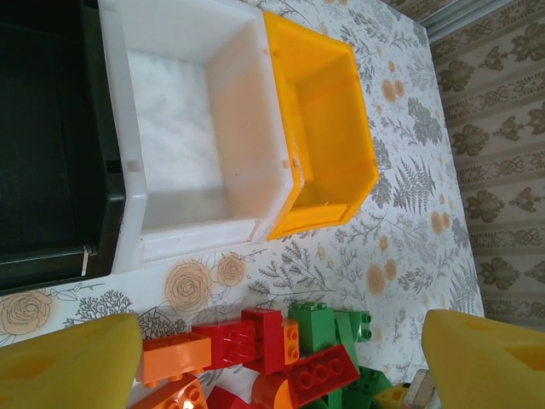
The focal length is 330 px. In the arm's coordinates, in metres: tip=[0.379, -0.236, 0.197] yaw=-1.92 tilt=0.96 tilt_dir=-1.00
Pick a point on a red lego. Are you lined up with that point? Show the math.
Red lego: pixel (233, 336)
Going straight down, the gripper lands at: (108, 308)
Error right in the image ≈ 0.090 m
Error up in the image ≈ -0.024 m
Image right, in the arm's axes = (cos(yaw), sin(yaw)) = (cos(-1.92), sin(-1.92)) = (-0.342, -0.940)
Image up, in the arm's axes = (-sin(yaw), cos(yaw)) = (0.940, -0.342)
Move = error right × image right + error up × image up = 0.090 × (-0.342, -0.940) + (-0.024) × (0.940, -0.342) = (-0.053, -0.076) m
Goal = tip + move = (0.379, -0.236) + (-0.053, -0.076) = (0.326, -0.312) m
Distance to move = √((-0.053)² + (-0.076)²) = 0.093 m
Lined up (within 0.02 m)? 0.093 ≥ 0.02, so no
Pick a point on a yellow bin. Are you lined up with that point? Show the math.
Yellow bin: pixel (317, 76)
Going straight down, the gripper lands at: (108, 308)
Error right in the image ≈ 0.171 m
Error up in the image ≈ 0.236 m
Image right, in the arm's axes = (cos(yaw), sin(yaw)) = (cos(-1.92), sin(-1.92)) = (-0.342, -0.940)
Image up, in the arm's axes = (-sin(yaw), cos(yaw)) = (0.940, -0.342)
Move = error right × image right + error up × image up = 0.171 × (-0.342, -0.940) + 0.236 × (0.940, -0.342) = (0.163, -0.241) m
Goal = tip + move = (0.379, -0.236) + (0.163, -0.241) = (0.542, -0.477) m
Distance to move = √(0.163² + (-0.241)²) = 0.291 m
Lined up (within 0.02 m)? 0.291 ≥ 0.02, so no
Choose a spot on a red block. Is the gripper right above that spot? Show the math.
Red block: pixel (269, 331)
Going straight down, the gripper lands at: (108, 308)
Error right in the image ≈ 0.117 m
Error up in the image ≈ -0.021 m
Image right, in the arm's axes = (cos(yaw), sin(yaw)) = (cos(-1.92), sin(-1.92)) = (-0.342, -0.940)
Image up, in the arm's axes = (-sin(yaw), cos(yaw)) = (0.940, -0.342)
Move = error right × image right + error up × image up = 0.117 × (-0.342, -0.940) + (-0.021) × (0.940, -0.342) = (-0.060, -0.103) m
Goal = tip + move = (0.379, -0.236) + (-0.060, -0.103) = (0.319, -0.339) m
Distance to move = √((-0.060)² + (-0.103)²) = 0.119 m
Lined up (within 0.02 m)? 0.119 ≥ 0.02, so no
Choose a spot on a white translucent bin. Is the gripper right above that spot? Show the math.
White translucent bin: pixel (209, 181)
Going straight down, the gripper lands at: (108, 308)
Error right in the image ≈ 0.070 m
Error up in the image ≈ 0.105 m
Image right, in the arm's axes = (cos(yaw), sin(yaw)) = (cos(-1.92), sin(-1.92)) = (-0.342, -0.940)
Image up, in the arm's axes = (-sin(yaw), cos(yaw)) = (0.940, -0.342)
Move = error right × image right + error up × image up = 0.070 × (-0.342, -0.940) + 0.105 × (0.940, -0.342) = (0.075, -0.102) m
Goal = tip + move = (0.379, -0.236) + (0.075, -0.102) = (0.454, -0.338) m
Distance to move = √(0.075² + (-0.102)²) = 0.127 m
Lined up (within 0.02 m)? 0.127 ≥ 0.02, so no
